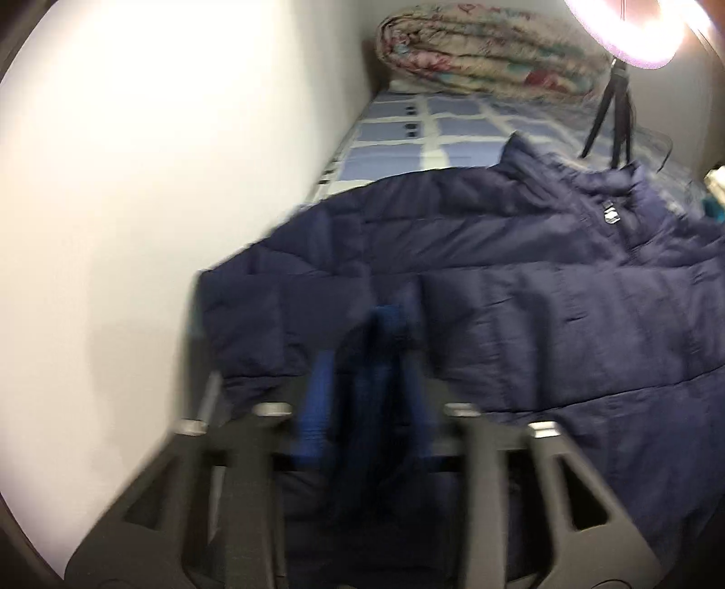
front-most of the spot at (x=322, y=91), the spot at (x=418, y=248): the spot at (x=418, y=248)
far object the spot at (x=198, y=300) vs the spot at (x=230, y=321): the spot at (x=198, y=300)
the spot at (x=526, y=240) z distance from camera: 16.8 cm
